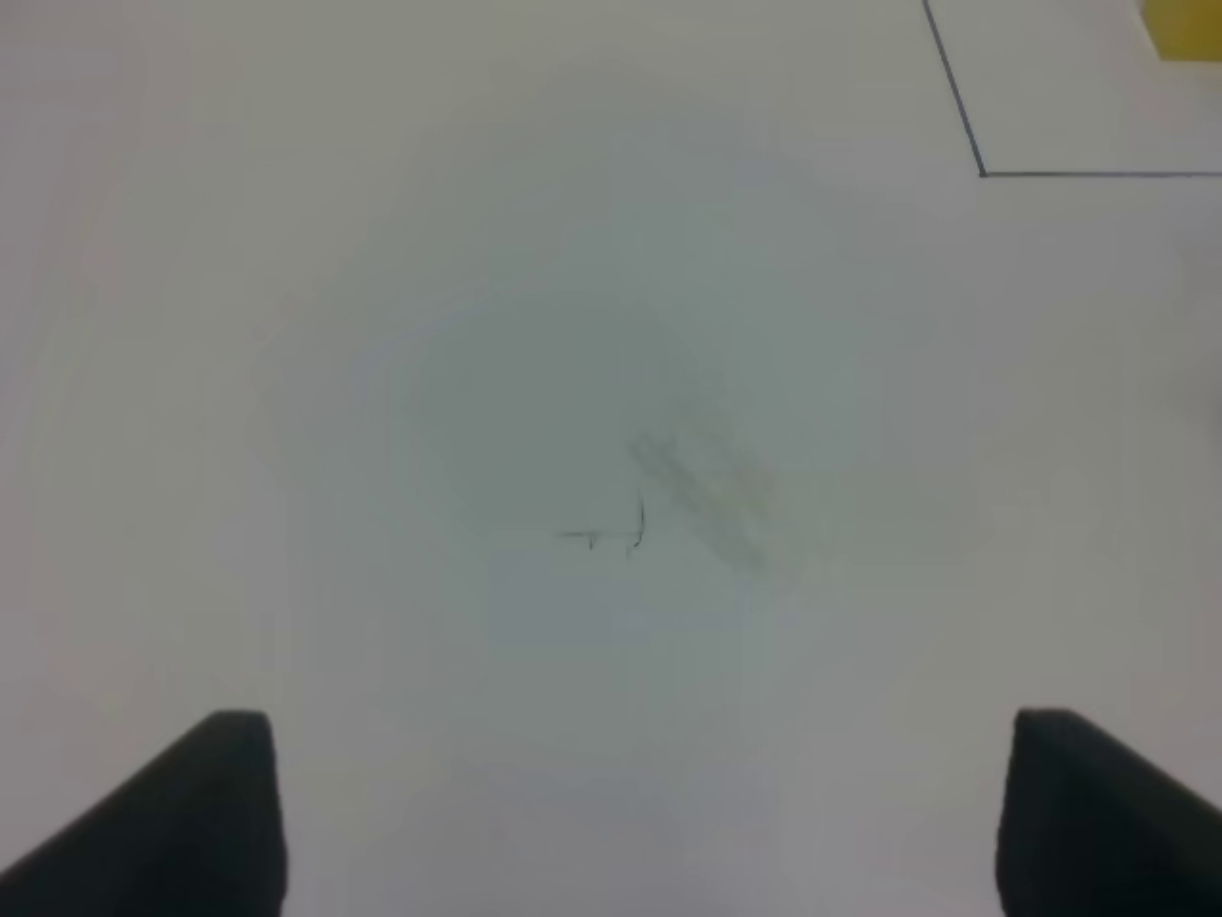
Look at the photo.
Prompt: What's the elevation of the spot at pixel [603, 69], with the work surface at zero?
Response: About 0.0 cm.

